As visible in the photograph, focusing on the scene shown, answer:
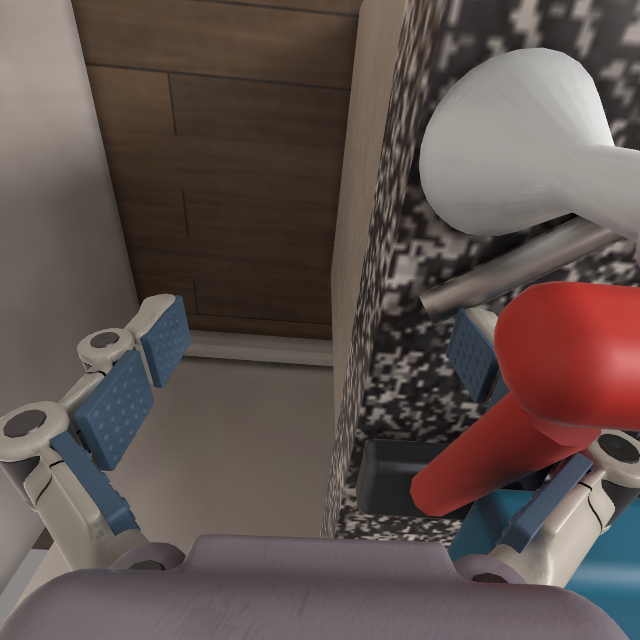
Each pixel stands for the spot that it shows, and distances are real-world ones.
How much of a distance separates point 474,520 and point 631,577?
0.144 ft

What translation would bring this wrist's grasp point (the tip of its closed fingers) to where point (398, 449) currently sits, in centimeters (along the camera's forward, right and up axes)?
(1.8, 3.4, -5.7)

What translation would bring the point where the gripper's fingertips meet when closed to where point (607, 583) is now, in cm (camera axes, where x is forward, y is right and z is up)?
(-3.4, 8.6, -7.8)

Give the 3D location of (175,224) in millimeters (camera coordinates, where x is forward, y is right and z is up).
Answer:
(1066, -438, 290)

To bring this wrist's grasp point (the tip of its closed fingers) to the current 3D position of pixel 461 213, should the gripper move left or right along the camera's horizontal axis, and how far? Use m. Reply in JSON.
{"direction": "right", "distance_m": 0.044}

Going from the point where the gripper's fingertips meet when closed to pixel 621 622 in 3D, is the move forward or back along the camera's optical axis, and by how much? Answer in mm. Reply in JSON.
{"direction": "back", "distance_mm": 24}

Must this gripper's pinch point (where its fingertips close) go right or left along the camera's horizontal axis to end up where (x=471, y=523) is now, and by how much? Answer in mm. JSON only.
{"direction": "right", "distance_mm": 55}

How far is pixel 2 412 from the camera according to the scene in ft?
2.283

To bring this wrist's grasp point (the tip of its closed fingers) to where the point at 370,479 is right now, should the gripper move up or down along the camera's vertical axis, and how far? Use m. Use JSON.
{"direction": "down", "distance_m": 0.069}

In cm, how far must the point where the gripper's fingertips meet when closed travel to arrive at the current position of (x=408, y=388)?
6.3

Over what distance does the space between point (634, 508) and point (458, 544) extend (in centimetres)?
6.2

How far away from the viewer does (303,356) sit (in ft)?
4.036

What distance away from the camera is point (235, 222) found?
41.73 inches

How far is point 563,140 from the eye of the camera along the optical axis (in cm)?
7.8

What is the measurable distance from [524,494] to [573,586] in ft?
0.089

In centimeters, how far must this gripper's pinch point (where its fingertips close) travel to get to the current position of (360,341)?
6.5

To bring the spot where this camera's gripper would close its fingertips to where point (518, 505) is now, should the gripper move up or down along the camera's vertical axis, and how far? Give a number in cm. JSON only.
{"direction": "down", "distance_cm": 6.3}

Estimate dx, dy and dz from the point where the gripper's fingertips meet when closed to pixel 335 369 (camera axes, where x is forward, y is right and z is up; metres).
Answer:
(0.551, 0.030, -0.096)

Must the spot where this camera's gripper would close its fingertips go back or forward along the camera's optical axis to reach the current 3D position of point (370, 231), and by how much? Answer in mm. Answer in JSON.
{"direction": "forward", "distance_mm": 55}

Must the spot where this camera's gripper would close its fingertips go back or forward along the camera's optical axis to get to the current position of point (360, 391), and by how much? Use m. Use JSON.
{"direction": "forward", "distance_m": 0.047}
